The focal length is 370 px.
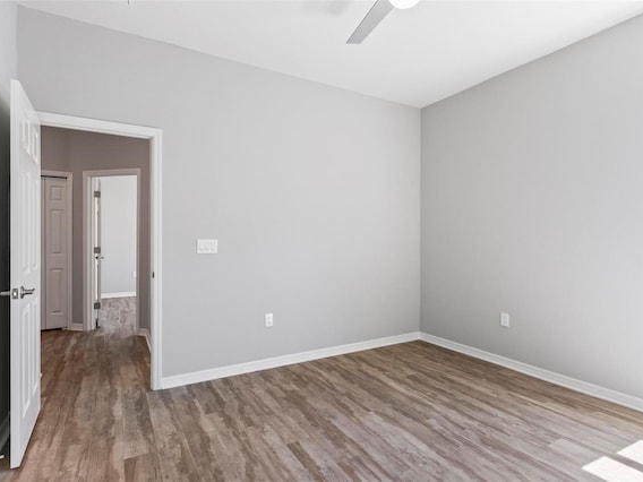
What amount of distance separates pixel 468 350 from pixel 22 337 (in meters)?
3.87

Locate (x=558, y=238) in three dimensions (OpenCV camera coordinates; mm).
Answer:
(2078, -24, 3205)

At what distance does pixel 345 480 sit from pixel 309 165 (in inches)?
111

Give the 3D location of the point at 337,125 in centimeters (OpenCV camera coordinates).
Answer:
(18, -127, 405)

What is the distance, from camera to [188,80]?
3250 mm

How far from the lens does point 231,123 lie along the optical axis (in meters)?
3.44

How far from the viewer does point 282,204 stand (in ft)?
12.2

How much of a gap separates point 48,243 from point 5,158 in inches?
122

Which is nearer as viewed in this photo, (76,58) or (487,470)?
(487,470)

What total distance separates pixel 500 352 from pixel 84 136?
228 inches

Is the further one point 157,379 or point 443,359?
point 443,359

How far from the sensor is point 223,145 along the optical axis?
11.2ft

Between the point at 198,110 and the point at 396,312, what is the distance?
310 centimetres

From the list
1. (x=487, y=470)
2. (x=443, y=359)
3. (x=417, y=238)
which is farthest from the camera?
(x=417, y=238)

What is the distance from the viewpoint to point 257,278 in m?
3.60

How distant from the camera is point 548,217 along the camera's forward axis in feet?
10.8

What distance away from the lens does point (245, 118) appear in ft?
11.5

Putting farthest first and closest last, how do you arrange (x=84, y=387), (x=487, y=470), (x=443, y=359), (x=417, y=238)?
(x=417, y=238)
(x=443, y=359)
(x=84, y=387)
(x=487, y=470)

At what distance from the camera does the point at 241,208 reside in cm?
350

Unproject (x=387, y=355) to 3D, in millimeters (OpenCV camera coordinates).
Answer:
(721, 1246, 4001)

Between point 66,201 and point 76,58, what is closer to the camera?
point 76,58

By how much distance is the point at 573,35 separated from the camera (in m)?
2.94

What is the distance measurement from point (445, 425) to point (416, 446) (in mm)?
355
